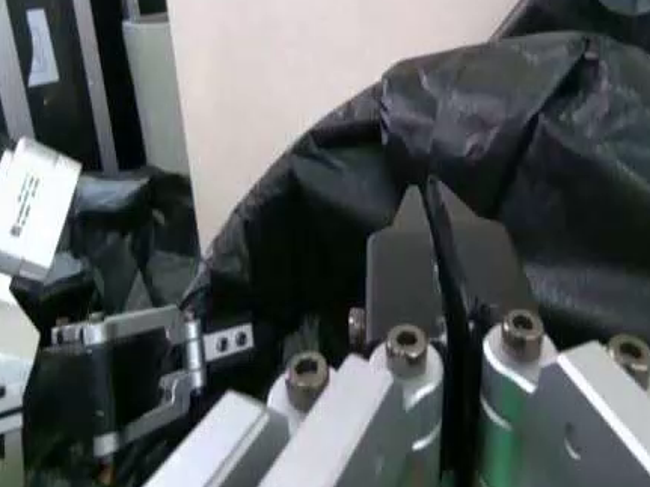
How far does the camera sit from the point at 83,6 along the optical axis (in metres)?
1.046

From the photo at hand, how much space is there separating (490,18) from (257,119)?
1.041 feet

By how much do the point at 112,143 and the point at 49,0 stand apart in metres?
0.237

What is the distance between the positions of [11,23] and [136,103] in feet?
0.802

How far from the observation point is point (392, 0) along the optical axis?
450 mm

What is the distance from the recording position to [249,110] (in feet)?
2.044

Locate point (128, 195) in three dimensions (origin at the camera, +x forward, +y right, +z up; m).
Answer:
(0.824, -0.312, 0.060)

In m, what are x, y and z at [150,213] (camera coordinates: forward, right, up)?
(0.841, -0.285, 0.039)

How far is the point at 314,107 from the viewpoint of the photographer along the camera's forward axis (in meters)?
0.549

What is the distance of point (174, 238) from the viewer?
817 mm

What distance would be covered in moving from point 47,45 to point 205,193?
1.753 ft

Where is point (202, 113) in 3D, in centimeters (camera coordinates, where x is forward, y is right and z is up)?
(69.0, -16.6, 13.4)

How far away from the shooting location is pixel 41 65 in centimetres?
102.0

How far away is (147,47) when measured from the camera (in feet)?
3.330

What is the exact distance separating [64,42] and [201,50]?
0.537 m

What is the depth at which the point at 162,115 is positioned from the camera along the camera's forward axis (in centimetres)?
102.8

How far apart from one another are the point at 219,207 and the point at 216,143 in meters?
0.070

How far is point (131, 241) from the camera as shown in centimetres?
80.2
